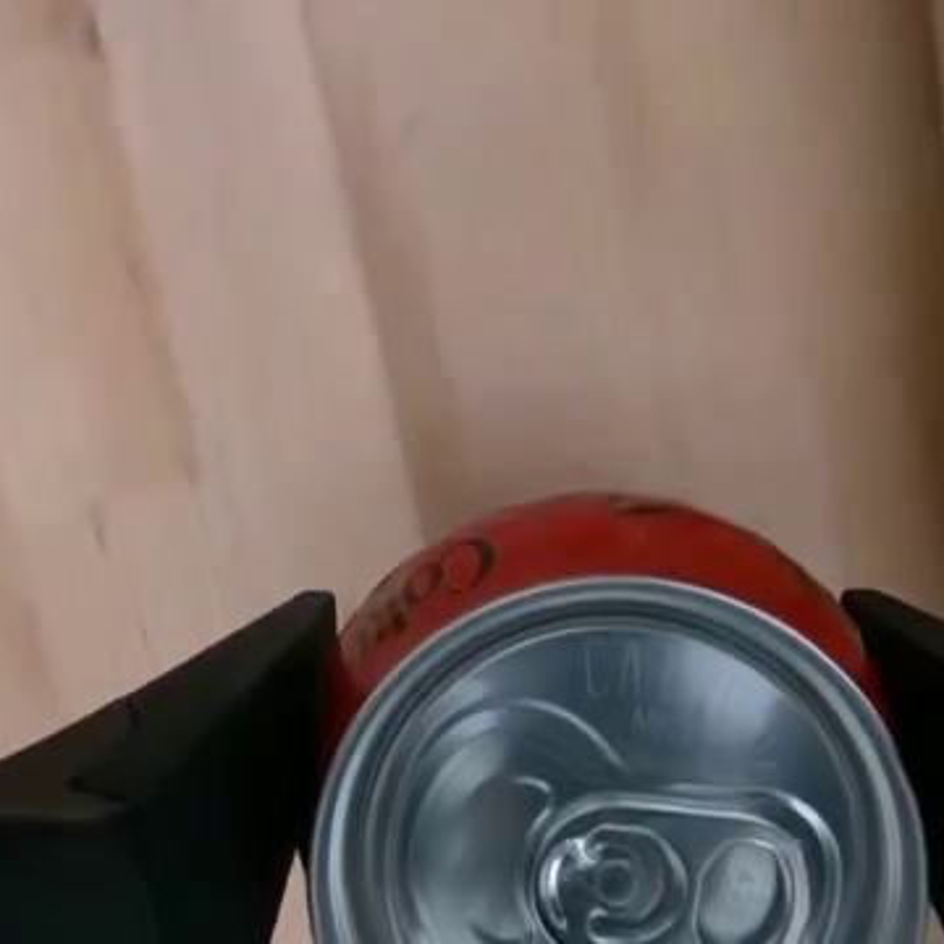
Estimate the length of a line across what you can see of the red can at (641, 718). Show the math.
True size ≈ 5.1 cm
Endpoints: (334, 718), (879, 718)
Size in pixels = 879 - 334 = 545 px
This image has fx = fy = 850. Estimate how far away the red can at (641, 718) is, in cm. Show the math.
Distance from the camera = focal length * true size / size in pixels = 850 * 5.1 / 545 = 8.0 cm
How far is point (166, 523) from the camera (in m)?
0.187
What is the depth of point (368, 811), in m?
0.076
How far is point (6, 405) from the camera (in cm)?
18.6
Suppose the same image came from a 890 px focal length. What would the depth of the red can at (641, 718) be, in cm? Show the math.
Distance from the camera = focal length * true size / size in pixels = 890 * 5.1 / 545 = 8.3 cm
